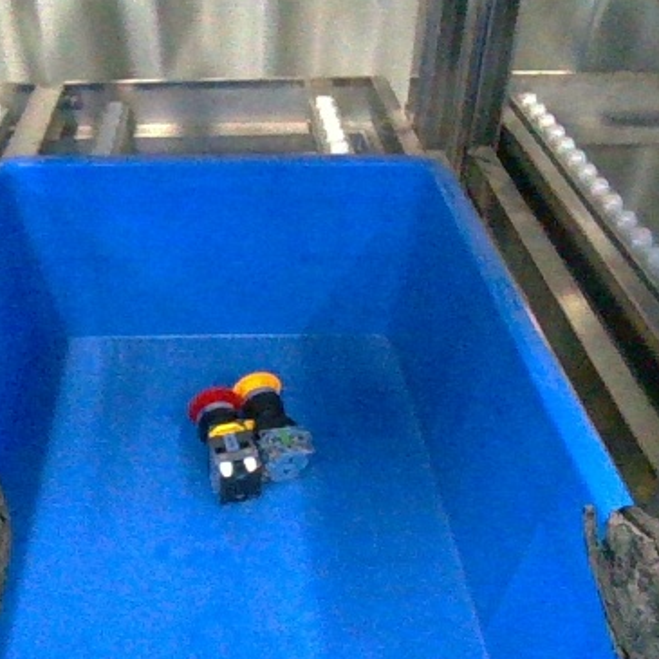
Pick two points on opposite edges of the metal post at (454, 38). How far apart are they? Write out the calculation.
Actual size ≈ 10.7 cm
Endpoints: (422, 34), (513, 47)
Apparent size = √((513 - 422)² + (47 - 34)²) = 92 px
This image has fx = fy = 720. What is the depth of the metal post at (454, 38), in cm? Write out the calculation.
Depth = focal length × actual size / apparent size = 720 × 10.7 / 92 = 83.7 cm
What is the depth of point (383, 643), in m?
0.41
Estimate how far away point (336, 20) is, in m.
1.10
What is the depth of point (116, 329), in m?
0.64
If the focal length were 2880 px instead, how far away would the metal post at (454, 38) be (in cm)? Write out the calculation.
Depth = focal length × actual size / apparent size = 2880 × 10.7 / 92 = 335.0 cm
